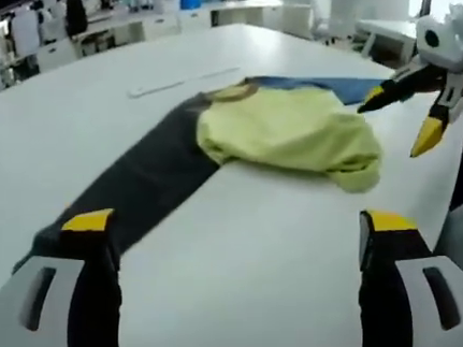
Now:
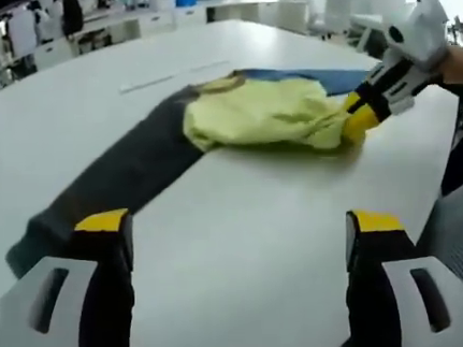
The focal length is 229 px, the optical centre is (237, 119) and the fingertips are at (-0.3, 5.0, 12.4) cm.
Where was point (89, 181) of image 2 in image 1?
[102, 193]
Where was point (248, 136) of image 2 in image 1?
[264, 149]
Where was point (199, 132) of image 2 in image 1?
[214, 144]
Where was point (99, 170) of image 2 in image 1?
[112, 180]
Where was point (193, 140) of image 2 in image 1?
[208, 152]
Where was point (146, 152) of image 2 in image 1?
[160, 161]
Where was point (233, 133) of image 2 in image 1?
[249, 145]
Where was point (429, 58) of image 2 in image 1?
[459, 64]
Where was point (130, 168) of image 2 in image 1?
[145, 179]
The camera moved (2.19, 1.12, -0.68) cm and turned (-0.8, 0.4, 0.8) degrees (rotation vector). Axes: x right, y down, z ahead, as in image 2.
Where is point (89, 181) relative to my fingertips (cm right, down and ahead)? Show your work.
Match in image 1: (102, 193)
Lens distortion: too large to triangulate
Depth ≈ 25.3 cm
Right of the camera ≈ -19.9 cm
Down from the camera ≈ 8.3 cm
From the fingertips = (right, down, depth) - fingertips = (-19.9, 8.3, 25.3) - (-0.3, 5.0, 12.4) = (-19.6, 3.3, 12.9) cm
Would closing now pinch that exact spot? no
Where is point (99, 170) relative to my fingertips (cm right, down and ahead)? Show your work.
Match in image 1: (112, 180)
Lens distortion: too large to triangulate
Depth ≈ 27.2 cm
Right of the camera ≈ -19.3 cm
Down from the camera ≈ 7.2 cm
From the fingertips = (right, down, depth) - fingertips = (-19.3, 7.2, 27.2) - (-0.3, 5.0, 12.4) = (-19.0, 2.2, 14.8) cm
Would closing now pinch that exact spot? no
